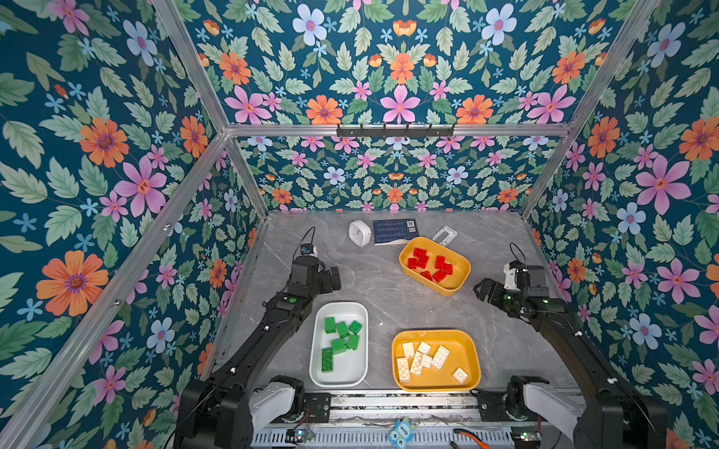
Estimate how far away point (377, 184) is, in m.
1.153
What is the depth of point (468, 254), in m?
1.076
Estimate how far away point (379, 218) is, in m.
1.202
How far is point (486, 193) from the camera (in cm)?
118.4
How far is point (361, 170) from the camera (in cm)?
109.9
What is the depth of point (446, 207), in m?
1.253
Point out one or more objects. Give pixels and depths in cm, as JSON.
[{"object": "red lego brick", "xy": [440, 260], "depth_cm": 103.5}, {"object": "red lego brick", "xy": [421, 254], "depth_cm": 105.2}, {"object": "dark blue book", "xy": [385, 232], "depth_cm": 113.9}]
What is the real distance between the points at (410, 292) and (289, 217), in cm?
63.1
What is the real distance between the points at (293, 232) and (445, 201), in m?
0.670
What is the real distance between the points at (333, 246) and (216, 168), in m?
0.489
